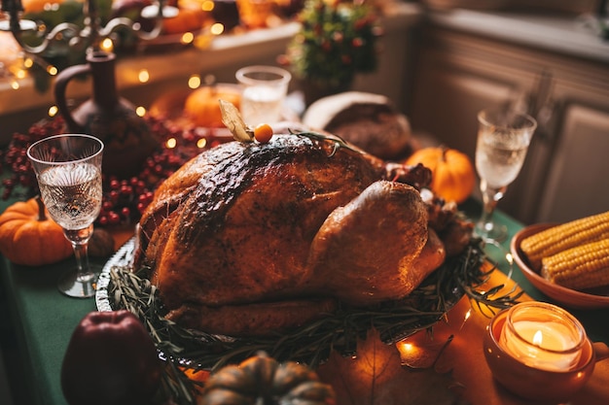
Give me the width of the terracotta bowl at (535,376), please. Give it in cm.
I'd say 9.9 cm.
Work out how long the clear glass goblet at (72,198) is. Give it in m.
It comes to about 0.177 m.
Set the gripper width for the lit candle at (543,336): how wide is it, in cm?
The lit candle at (543,336): about 7.8 cm.
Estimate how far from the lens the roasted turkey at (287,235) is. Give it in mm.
Estimated at 842 mm.
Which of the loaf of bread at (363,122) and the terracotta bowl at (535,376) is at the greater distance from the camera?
That's the loaf of bread.
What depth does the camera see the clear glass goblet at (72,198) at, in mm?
It's 883 mm away.
